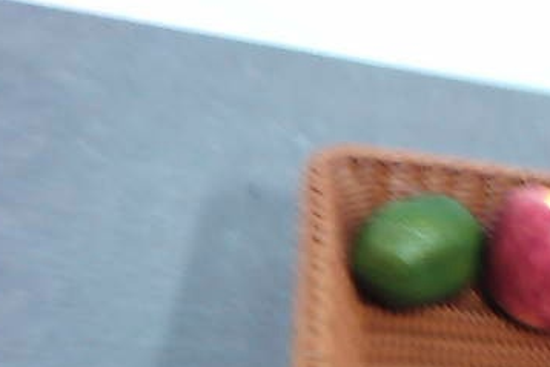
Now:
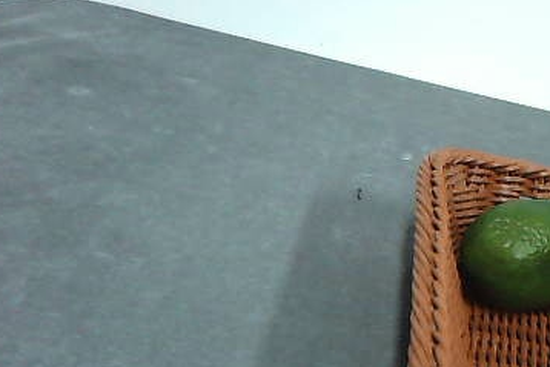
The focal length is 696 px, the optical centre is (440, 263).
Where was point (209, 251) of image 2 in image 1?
[95, 274]
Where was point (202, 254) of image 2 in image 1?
[87, 278]
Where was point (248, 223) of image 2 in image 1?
[135, 237]
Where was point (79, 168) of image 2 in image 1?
out of view
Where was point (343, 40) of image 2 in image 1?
[230, 14]
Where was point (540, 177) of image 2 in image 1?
[428, 168]
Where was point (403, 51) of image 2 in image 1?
[294, 22]
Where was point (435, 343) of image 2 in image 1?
out of view
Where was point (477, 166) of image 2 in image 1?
[364, 163]
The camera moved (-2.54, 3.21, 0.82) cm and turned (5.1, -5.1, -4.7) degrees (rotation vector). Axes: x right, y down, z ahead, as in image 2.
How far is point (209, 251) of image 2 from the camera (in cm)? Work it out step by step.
Match in image 1: (95, 274)
Lens distortion: small
With the camera's turn undone = (95, 274) rotated by (-5.1, 5.1, 4.7) degrees = (166, 310)
Parallax in y = 310 − 251 = 59 px
Pixels from centre = 310 − 263 = 47 px
Depth = (focal length × move down − pixels from centre × move ahead) ÷ parallax = (696 × 3.21 − 47 × 0.82) ÷ 59 = (2234.16 − 38.54) ÷ 59 = 2195.62 ÷ 59 = 37.2 cm
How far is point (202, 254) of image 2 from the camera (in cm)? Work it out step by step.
Match in image 1: (87, 278)
Lens distortion: small
With the camera's turn undone = (87, 278) rotated by (-5.1, 5.1, 4.7) degrees = (158, 313)
Parallax in y = 313 − 254 = 59 px
Pixels from centre = 313 − 263 = 50 px
Depth = (focal length × move down − pixels from centre × move ahead) ÷ parallax = (696 × 3.21 − 50 × 0.82) ÷ 59 = (2234.16 − 41) ÷ 59 = 2193.16 ÷ 59 = 37.2 cm
